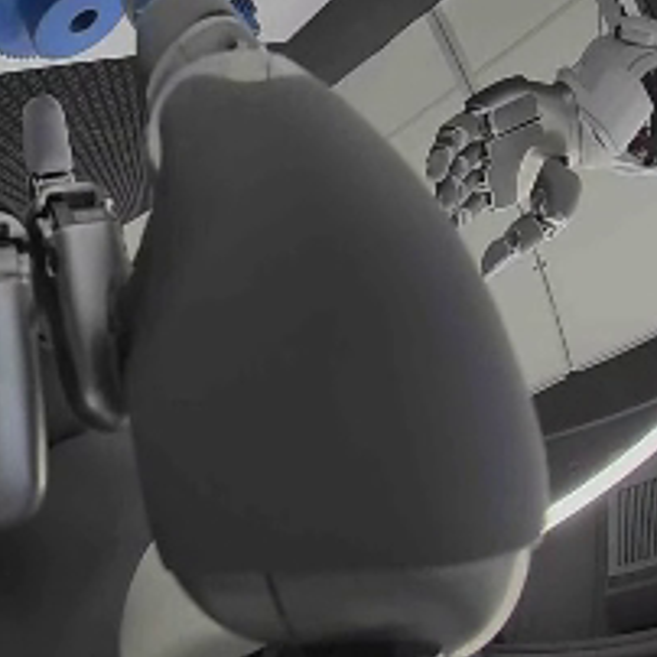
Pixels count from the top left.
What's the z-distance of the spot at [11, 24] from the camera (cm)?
8.8
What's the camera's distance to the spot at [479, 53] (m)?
1.377
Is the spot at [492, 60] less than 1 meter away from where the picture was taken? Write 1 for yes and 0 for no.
0
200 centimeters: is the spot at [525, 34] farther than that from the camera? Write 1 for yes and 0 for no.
0
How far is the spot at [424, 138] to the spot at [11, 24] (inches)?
61.6
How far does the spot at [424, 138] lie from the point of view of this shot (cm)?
152.0
